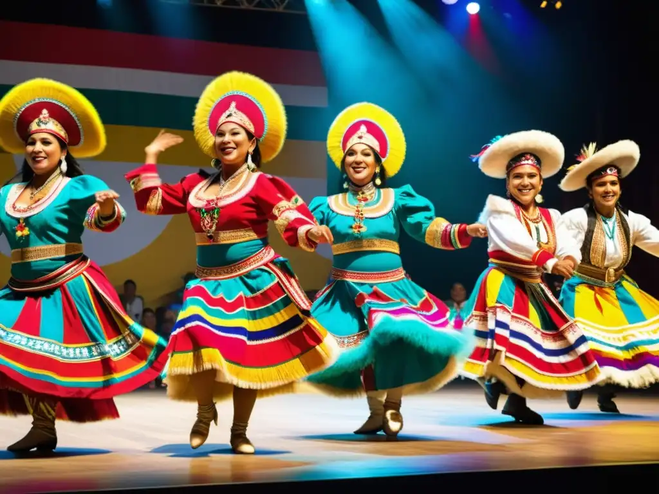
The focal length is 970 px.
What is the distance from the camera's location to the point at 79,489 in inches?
109

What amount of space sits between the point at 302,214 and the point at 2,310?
1.24 metres

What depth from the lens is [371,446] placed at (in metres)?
4.03

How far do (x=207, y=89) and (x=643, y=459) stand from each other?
231 cm

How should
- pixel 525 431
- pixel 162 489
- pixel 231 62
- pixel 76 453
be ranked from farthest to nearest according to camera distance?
pixel 231 62, pixel 525 431, pixel 76 453, pixel 162 489

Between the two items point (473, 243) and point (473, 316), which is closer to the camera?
point (473, 316)

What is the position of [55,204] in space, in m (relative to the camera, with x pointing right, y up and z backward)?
(-1.12, 0.17, -3.95)

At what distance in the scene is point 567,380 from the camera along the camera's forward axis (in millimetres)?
4820

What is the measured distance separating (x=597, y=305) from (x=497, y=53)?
4.03 m

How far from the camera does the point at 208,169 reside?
821 cm

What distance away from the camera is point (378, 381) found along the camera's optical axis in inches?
173

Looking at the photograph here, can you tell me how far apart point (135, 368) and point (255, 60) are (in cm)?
475

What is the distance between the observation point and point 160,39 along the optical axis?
7945 millimetres

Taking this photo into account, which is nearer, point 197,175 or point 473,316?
point 197,175

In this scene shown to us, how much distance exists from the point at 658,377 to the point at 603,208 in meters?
1.03

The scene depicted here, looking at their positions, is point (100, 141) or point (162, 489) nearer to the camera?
point (162, 489)

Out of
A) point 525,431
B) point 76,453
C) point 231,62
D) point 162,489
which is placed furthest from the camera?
point 231,62

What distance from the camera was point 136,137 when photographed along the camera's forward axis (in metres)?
8.02

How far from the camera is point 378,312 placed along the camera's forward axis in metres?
4.39

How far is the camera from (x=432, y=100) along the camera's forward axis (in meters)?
8.77

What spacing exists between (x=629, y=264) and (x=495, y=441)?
16.8ft

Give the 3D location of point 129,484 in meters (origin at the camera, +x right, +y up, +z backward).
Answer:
(-0.60, -0.71, -2.91)

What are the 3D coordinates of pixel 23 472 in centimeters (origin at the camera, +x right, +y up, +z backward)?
(-103, -76, -326)
